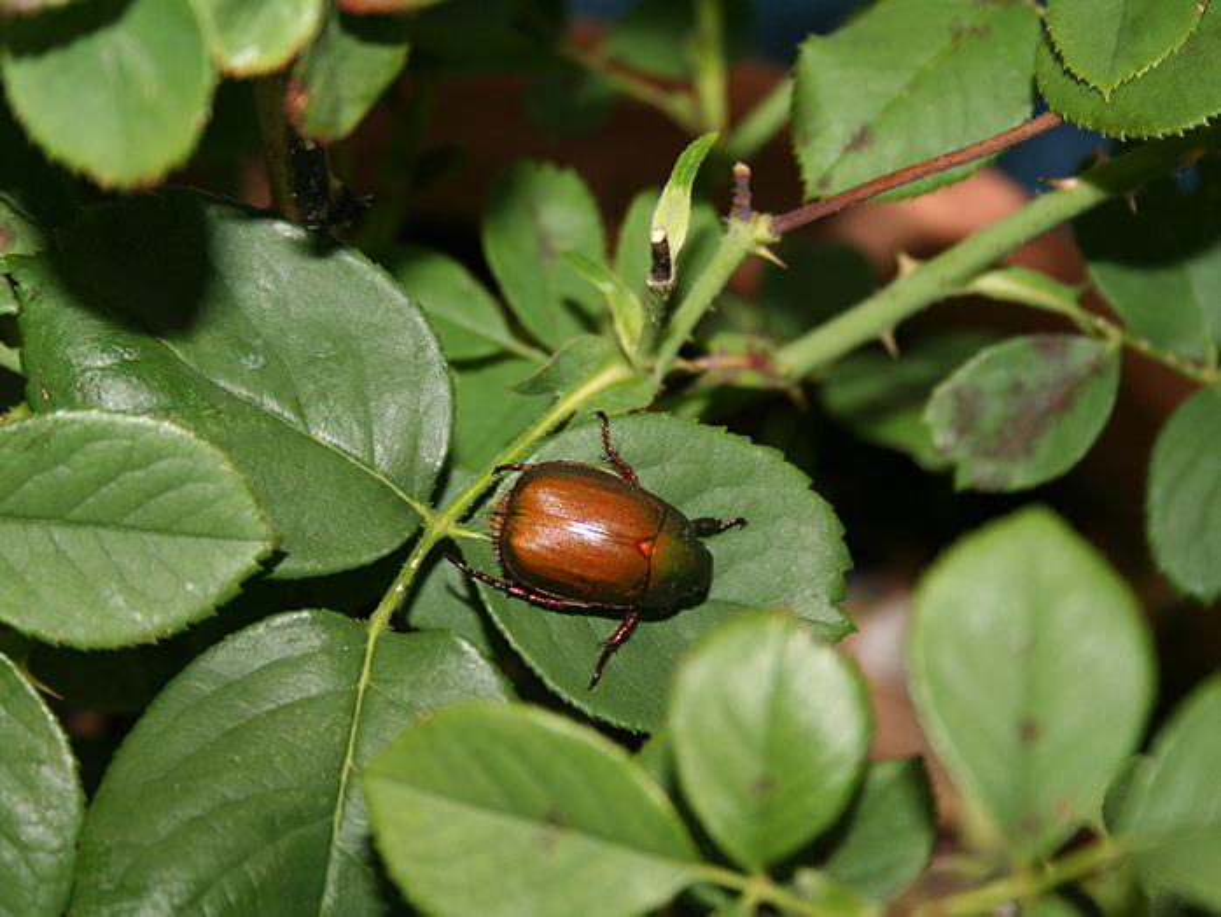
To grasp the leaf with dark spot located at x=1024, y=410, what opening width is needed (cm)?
Approx. 1.2 centimeters
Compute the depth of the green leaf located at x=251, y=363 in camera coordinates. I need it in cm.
Approx. 8.6 centimeters
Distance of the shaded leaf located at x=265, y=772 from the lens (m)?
Approx. 0.079 meters
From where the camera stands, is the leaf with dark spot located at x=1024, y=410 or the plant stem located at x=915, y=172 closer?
The plant stem
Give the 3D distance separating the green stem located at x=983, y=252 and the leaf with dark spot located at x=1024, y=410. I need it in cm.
Approx. 1.7 centimeters
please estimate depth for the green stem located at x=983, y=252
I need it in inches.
Approx. 4.0 inches
